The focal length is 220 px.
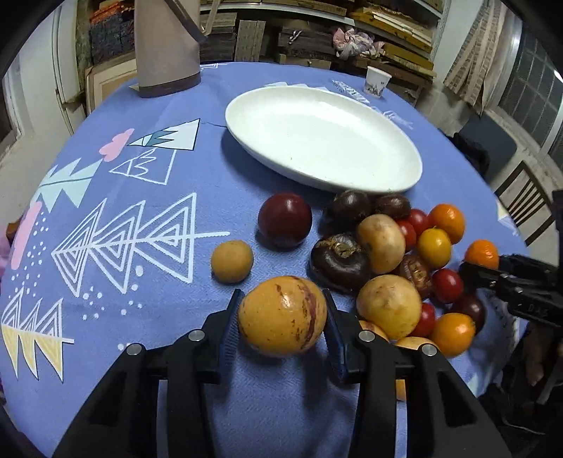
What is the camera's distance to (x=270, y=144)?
0.233 meters

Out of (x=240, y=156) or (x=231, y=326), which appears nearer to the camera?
(x=231, y=326)

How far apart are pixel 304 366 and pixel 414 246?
0.135 meters

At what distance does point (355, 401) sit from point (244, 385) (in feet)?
0.240

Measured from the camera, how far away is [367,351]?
2.72 inches

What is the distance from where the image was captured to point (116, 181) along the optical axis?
18.6 centimetres

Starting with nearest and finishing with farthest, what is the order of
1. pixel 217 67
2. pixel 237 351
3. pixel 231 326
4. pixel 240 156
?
pixel 231 326, pixel 237 351, pixel 240 156, pixel 217 67

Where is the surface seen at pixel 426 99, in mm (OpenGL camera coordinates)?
(1200, 1171, -1227)

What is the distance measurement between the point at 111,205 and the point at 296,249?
0.189 meters

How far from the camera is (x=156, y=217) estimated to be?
0.168 meters

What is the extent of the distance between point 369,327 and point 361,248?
0.196 ft

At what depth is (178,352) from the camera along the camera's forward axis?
0.066 meters

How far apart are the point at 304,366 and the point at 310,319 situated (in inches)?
2.18

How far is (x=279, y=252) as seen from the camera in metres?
0.165

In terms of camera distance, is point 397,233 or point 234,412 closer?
point 234,412

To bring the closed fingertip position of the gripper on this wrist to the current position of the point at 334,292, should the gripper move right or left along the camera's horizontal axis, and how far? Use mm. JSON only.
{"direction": "right", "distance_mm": 38}

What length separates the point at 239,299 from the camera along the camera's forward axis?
109 millimetres

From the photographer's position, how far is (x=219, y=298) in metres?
0.137

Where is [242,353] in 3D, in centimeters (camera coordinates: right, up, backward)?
(-2.5, -7.0, -12.0)

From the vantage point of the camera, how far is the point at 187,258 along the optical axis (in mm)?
151

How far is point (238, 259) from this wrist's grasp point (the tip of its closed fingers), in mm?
36

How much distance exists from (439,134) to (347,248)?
55.0cm

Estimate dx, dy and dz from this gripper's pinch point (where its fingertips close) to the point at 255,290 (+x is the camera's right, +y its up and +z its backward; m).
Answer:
(-0.012, 0.012, 0.034)

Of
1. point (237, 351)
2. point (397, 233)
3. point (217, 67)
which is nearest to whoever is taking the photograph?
point (237, 351)

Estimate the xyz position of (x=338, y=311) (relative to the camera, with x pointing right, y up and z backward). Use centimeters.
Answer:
(2.6, -3.4, -9.6)

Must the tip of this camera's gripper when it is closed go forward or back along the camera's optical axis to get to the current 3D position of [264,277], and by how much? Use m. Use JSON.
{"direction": "forward", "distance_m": 0.021}
